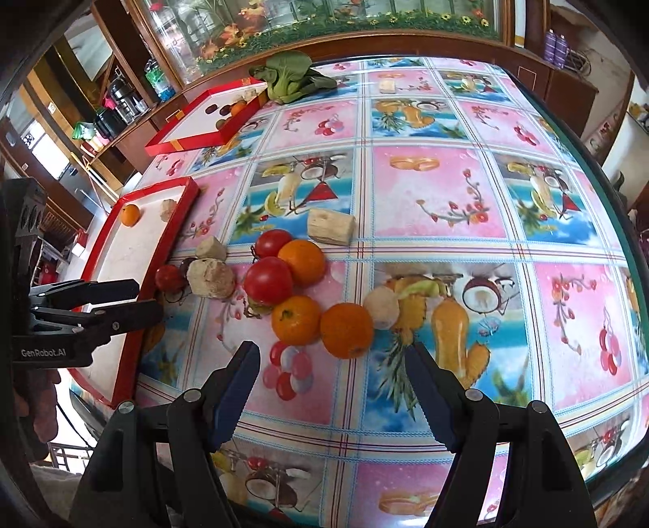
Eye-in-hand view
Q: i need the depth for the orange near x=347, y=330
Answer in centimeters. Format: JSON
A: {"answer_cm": 14.7}
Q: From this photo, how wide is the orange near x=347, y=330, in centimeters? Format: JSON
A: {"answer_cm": 3.3}
